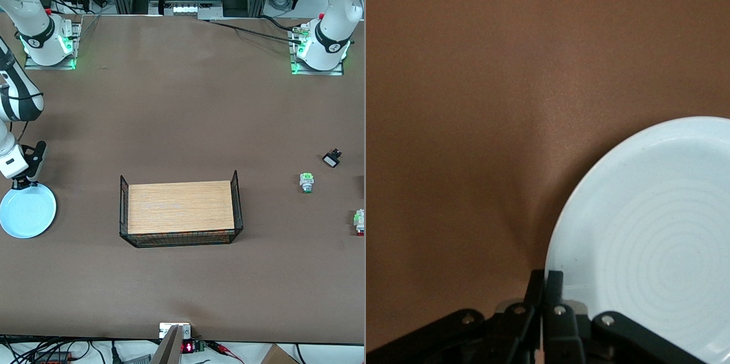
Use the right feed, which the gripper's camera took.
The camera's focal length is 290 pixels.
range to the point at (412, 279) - 17.1 cm.
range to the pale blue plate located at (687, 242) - 17.7 cm.
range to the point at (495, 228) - 17.3 cm.
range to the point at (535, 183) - 17.3 cm.
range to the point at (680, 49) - 17.5 cm.
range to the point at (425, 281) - 17.2 cm.
